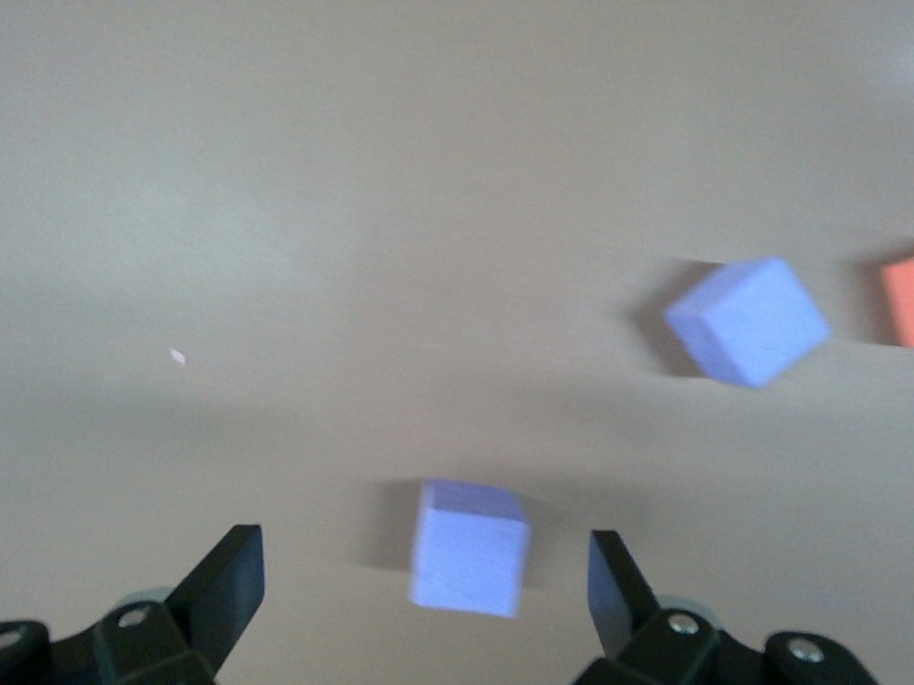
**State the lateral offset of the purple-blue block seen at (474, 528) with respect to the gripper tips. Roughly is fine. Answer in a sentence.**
It comes to 2 cm right.

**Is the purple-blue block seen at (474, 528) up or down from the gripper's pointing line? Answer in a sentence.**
Move the gripper down.

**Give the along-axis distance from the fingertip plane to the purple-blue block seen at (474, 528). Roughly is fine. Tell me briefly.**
16 cm ahead.

